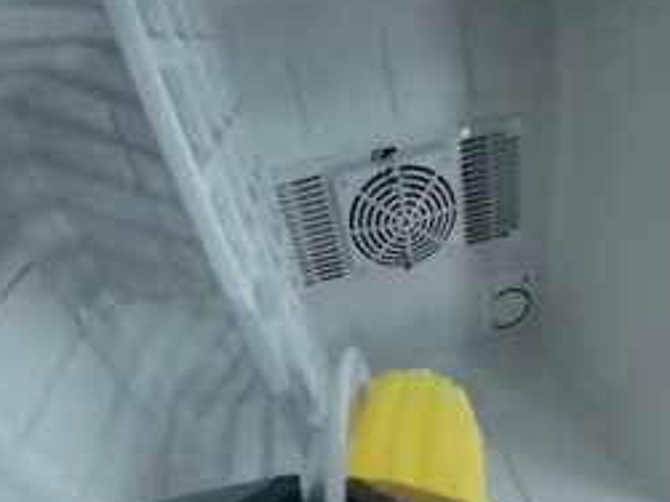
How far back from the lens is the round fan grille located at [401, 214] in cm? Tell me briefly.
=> It's roughly 28.2 cm from the lens.
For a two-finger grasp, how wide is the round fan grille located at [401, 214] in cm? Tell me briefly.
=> About 8.2 cm across.
